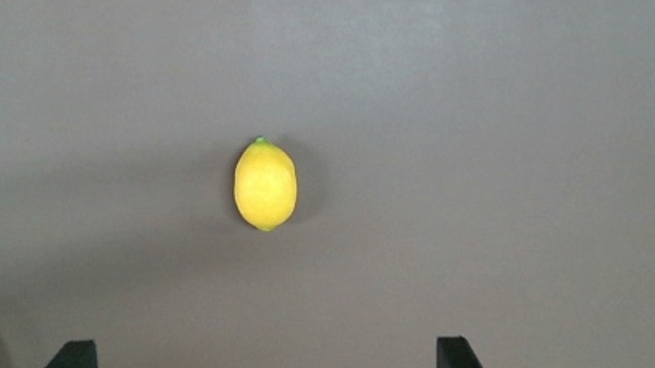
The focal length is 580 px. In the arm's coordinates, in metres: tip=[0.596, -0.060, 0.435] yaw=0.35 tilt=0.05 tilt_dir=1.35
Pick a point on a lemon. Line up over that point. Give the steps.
Lemon: pixel (265, 178)
Spot straight below the gripper: (282, 168)
Error right in the image: about -0.016 m
Error up in the image: about -0.009 m
Image right, in the arm's axes = (cos(yaw), sin(yaw)) = (cos(0.35), sin(0.35)) = (0.939, 0.343)
Image up, in the arm's axes = (-sin(yaw), cos(yaw)) = (-0.343, 0.939)
Move = error right * image right + error up * image up = -0.016 * (0.939, 0.343) + (-0.009) * (-0.343, 0.939) = (-0.012, -0.014) m
New position = tip + move = (0.596, -0.060) + (-0.012, -0.014) = (0.584, -0.074) m
Length of the move = sqrt((-0.012)^2 + (-0.014)^2) = 0.018 m
Lined up to begin with (within 0.02 m)? 0.018 < 0.02, so yes
